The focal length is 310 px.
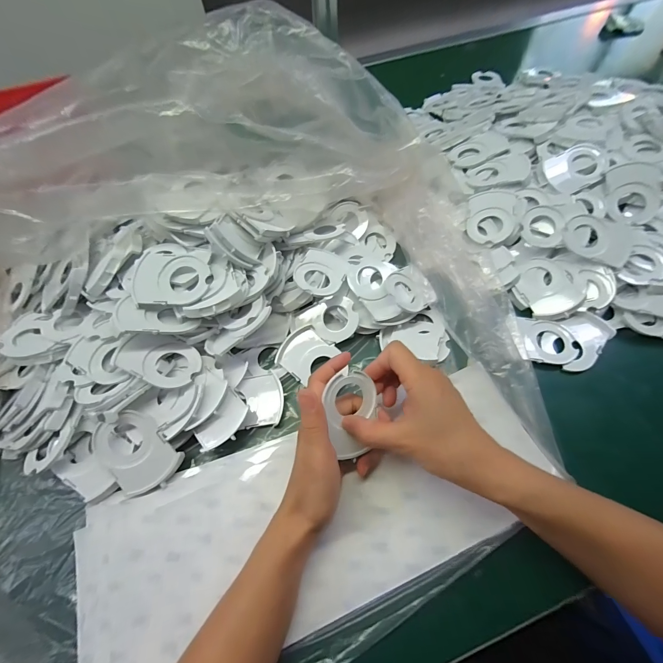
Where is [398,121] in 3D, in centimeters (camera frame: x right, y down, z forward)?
(8.2, -25.7, 38.3)

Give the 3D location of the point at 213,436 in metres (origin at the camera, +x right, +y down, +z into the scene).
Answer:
(-0.116, 0.103, 0.307)

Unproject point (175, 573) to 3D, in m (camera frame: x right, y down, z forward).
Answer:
(-0.135, 0.209, 0.271)

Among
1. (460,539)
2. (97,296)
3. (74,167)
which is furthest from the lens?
(74,167)

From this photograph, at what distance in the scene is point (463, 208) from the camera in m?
0.411

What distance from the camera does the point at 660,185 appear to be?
0.368 meters

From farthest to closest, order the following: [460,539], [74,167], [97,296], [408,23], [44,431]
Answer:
[408,23] > [74,167] > [97,296] > [44,431] > [460,539]

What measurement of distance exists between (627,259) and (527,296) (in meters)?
0.113

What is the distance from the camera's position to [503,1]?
1.781 meters

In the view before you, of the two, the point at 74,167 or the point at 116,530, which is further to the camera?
the point at 74,167

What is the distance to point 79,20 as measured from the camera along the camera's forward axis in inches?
27.58

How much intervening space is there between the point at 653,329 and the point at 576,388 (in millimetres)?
116

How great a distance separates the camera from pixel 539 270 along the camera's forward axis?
379mm

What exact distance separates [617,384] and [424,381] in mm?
242

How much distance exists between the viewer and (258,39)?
330 millimetres

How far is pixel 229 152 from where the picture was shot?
17.18 inches

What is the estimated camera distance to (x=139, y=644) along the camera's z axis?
0.250m

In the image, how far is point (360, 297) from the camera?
0.357 metres

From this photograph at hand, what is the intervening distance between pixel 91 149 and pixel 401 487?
0.541m

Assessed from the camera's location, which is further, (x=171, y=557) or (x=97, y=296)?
(x=97, y=296)

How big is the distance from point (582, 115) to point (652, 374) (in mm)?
364

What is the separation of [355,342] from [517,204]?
265 mm

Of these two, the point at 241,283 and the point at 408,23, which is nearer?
the point at 241,283
